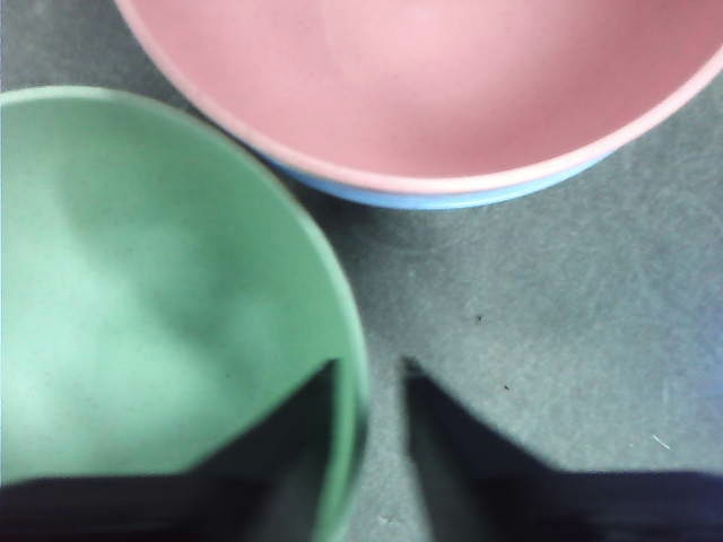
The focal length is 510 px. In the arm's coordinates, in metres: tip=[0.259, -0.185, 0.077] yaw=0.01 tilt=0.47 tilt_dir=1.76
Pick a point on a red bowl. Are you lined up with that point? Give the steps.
Red bowl: pixel (429, 80)
Going straight down, the gripper lands at: (374, 394)
Offset right in the image ≈ 0.017 m
Offset up in the image ≈ 0.105 m
Image right, in the arm's axes = (cos(yaw), sin(yaw)) = (cos(0.01), sin(0.01)) = (1.000, 0.010)
Image up, in the arm's axes = (-sin(yaw), cos(yaw)) = (-0.010, 1.000)
Move = offset right × image right + offset up × image up = 0.017 × (1.000, 0.010) + 0.105 × (-0.010, 1.000) = (0.016, 0.105) m
Goal = tip + move = (0.259, -0.185) + (0.016, 0.105) = (0.275, -0.080) m
Length of the move = √(0.016² + 0.105²) = 0.106 m
Lined up (within 0.02 m)? 0.106 ≥ 0.02, so no
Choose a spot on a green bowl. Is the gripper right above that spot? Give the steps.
Green bowl: pixel (148, 305)
Going straight down, the gripper lands at: (374, 394)
Offset right in the image ≈ -0.092 m
Offset up in the image ≈ 0.025 m
Image right, in the arm's axes = (cos(yaw), sin(yaw)) = (cos(0.01), sin(0.01)) = (1.000, 0.010)
Image up, in the arm's axes = (-sin(yaw), cos(yaw)) = (-0.010, 1.000)
Move = offset right × image right + offset up × image up = -0.092 × (1.000, 0.010) + 0.025 × (-0.010, 1.000) = (-0.092, 0.024) m
Goal = tip + move = (0.259, -0.185) + (-0.092, 0.024) = (0.167, -0.161) m
Length of the move = √((-0.092)² + 0.024²) = 0.095 m
Lined up (within 0.02 m)? 0.095 ≥ 0.02, so no
